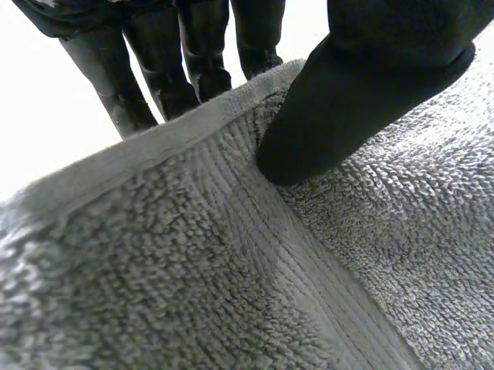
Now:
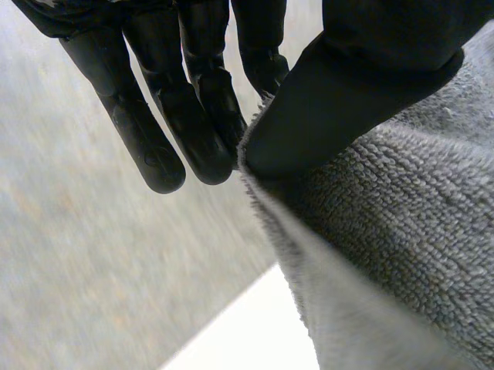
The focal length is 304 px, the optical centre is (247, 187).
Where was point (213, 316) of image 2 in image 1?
out of view
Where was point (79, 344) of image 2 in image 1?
out of view
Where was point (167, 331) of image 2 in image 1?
out of view
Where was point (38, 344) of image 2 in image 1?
out of view
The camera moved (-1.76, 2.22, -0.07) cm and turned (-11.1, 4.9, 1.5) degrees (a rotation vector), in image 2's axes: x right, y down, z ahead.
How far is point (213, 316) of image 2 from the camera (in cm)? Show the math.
Same point in image 1: out of view, so can't triangulate
Depth by eye ≈ 70.8 cm
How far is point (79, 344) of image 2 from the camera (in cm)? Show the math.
Same point in image 1: out of view, so can't triangulate
Depth by eye ≈ 59.5 cm
